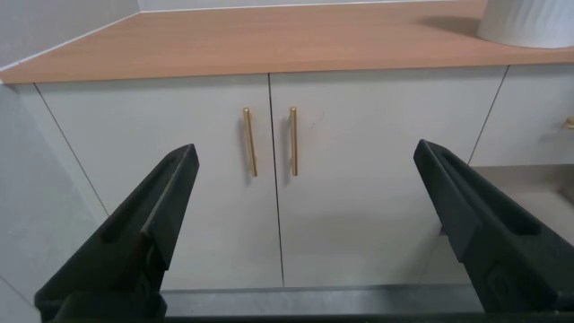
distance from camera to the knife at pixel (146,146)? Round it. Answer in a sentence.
I don't see any knife in this image.
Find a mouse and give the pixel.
I don't see any mouse in this image.
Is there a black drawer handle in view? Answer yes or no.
no
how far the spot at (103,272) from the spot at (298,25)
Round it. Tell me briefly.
~0.70 m
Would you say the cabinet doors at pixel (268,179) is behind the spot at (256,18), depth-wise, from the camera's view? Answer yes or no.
no
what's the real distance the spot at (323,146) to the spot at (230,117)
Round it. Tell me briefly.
Roughly 0.18 m.
